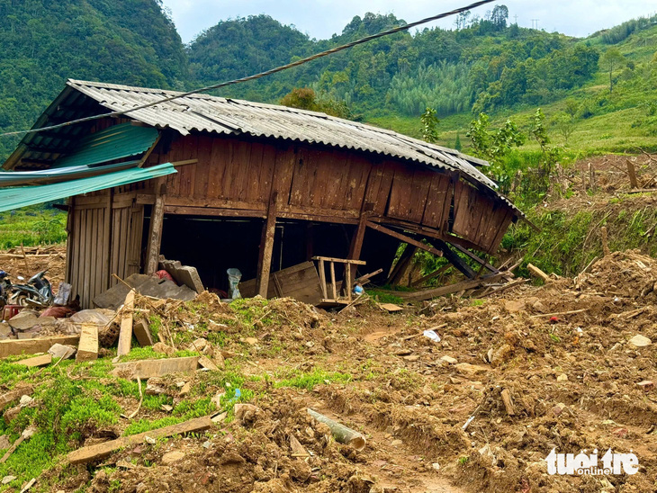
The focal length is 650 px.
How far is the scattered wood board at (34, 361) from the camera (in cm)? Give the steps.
Opposite edges: (16, 363), (51, 355)
Real span ≈ 38.8 cm
Span in pixels = √((51 - 16)² + (363 - 355)²) = 36 px
Distance = focal length · real span / span in pixels = 650 · 38.8 / 36 = 700.6 cm
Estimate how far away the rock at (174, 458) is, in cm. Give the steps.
Opposite edges: (161, 460), (185, 453)
Real span ≈ 17.6 cm
Span in pixels = √((185 - 161)² + (460 - 453)²) = 25 px
Distance = focal length · real span / span in pixels = 650 · 17.6 / 25 = 457.6 cm
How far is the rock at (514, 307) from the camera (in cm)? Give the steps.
Opposite edges: (504, 306), (525, 306)
Real span ≈ 33.8 cm
Span in pixels = 525 - 504 = 21 px
Distance = focal length · real span / span in pixels = 650 · 33.8 / 21 = 1046.2 cm
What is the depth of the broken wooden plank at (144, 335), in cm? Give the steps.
Opposite edges: (138, 320), (146, 346)
Real span ≈ 32.0 cm
Span in pixels = √((146 - 138)² + (346 - 320)²) = 27 px
Distance = focal length · real span / span in pixels = 650 · 32.0 / 27 = 770.4 cm
